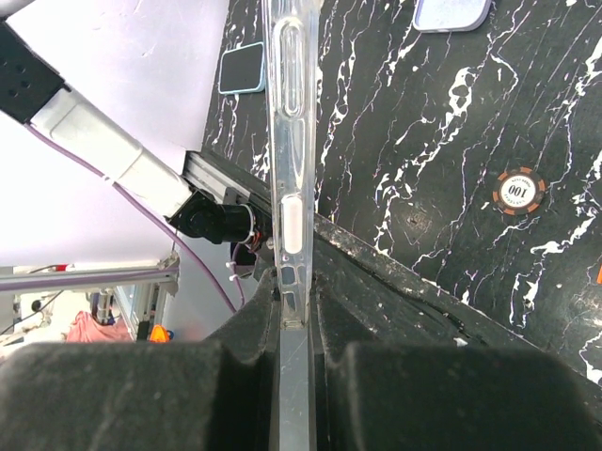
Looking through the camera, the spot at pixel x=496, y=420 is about 30 millimetres away.
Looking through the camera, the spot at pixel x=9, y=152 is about 638 millimetres away.
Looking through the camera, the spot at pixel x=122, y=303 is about 1153 millimetres away.
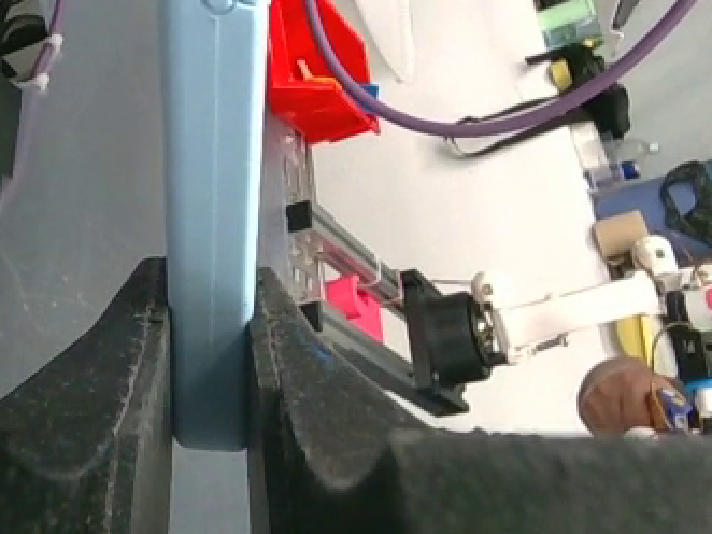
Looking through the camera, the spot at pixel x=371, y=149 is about 2561 millimetres away.
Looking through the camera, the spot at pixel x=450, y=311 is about 1057 millimetres away.
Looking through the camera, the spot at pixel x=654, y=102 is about 2612 millimetres away.
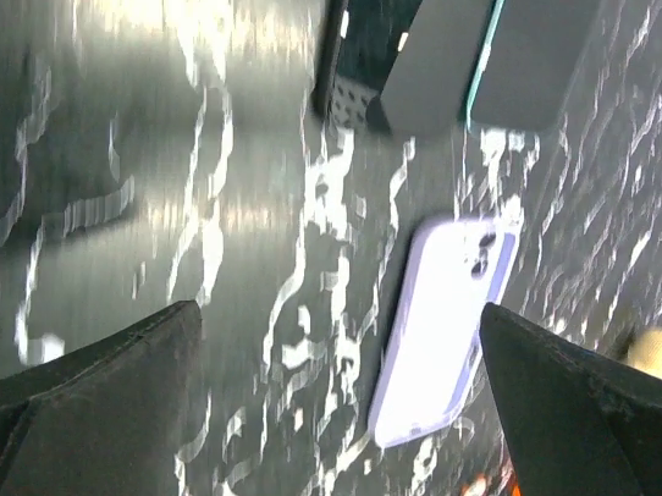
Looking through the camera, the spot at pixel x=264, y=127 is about 184 millimetres away.
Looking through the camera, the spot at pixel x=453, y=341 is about 302 millimetres away.
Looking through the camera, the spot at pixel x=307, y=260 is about 222 millimetres away.
